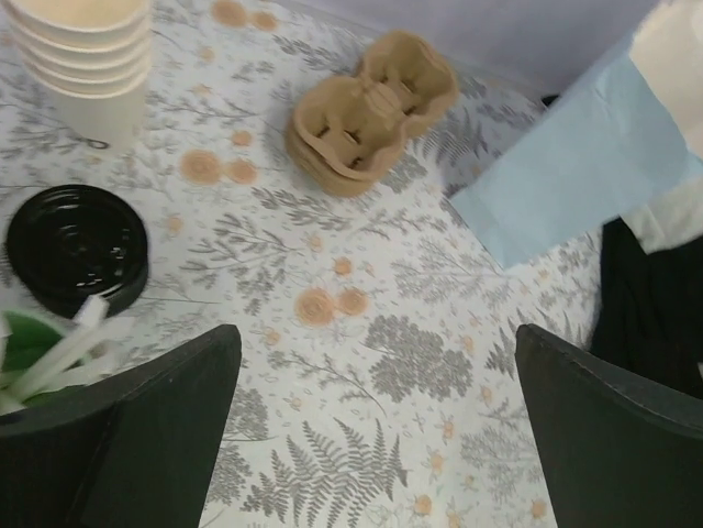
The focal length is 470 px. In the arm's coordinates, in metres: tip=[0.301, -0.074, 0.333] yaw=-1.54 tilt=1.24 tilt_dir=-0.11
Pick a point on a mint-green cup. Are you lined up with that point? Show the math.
Mint-green cup: pixel (36, 336)
Spot straight below the gripper: (247, 398)
Error right in the image ≈ -0.134 m
Error up in the image ≈ 0.020 m
Image right, in the arm's axes = (cos(yaw), sin(yaw)) = (cos(-1.54), sin(-1.54)) = (0.031, -1.000)
Image up, in the arm's axes = (-sin(yaw), cos(yaw)) = (1.000, 0.031)
Move = error right * image right + error up * image up = -0.134 * (0.031, -1.000) + 0.020 * (1.000, 0.031) = (0.016, 0.135) m
Target = tip + move = (0.301, -0.074) + (0.016, 0.135) = (0.317, 0.061) m
Distance to move = sqrt(0.016^2 + 0.135^2) = 0.136 m
Lined up (within 0.02 m)? 0.136 >= 0.02, so no
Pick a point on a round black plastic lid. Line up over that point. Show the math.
Round black plastic lid: pixel (75, 237)
Spot straight below the gripper: (247, 398)
Error right in the image ≈ -0.146 m
Error up in the image ≈ 0.110 m
Image right, in the arm's axes = (cos(yaw), sin(yaw)) = (cos(-1.54), sin(-1.54)) = (0.031, -1.000)
Image up, in the arm's axes = (-sin(yaw), cos(yaw)) = (1.000, 0.031)
Move = error right * image right + error up * image up = -0.146 * (0.031, -1.000) + 0.110 * (1.000, 0.031) = (0.105, 0.149) m
Target = tip + move = (0.301, -0.074) + (0.105, 0.149) = (0.406, 0.075) m
Distance to move = sqrt(0.105^2 + 0.149^2) = 0.182 m
Lined up before moving (within 0.02 m)? 0.182 >= 0.02, so no
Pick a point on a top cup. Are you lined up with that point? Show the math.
Top cup: pixel (78, 22)
Spot straight below the gripper: (247, 398)
Error right in the image ≈ -0.151 m
Error up in the image ≈ 0.226 m
Image right, in the arm's axes = (cos(yaw), sin(yaw)) = (cos(-1.54), sin(-1.54)) = (0.031, -1.000)
Image up, in the arm's axes = (-sin(yaw), cos(yaw)) = (1.000, 0.031)
Move = error right * image right + error up * image up = -0.151 * (0.031, -1.000) + 0.226 * (1.000, 0.031) = (0.221, 0.158) m
Target = tip + move = (0.301, -0.074) + (0.221, 0.158) = (0.522, 0.084) m
Distance to move = sqrt(0.221^2 + 0.158^2) = 0.272 m
Lined up (within 0.02 m)? 0.272 >= 0.02, so no
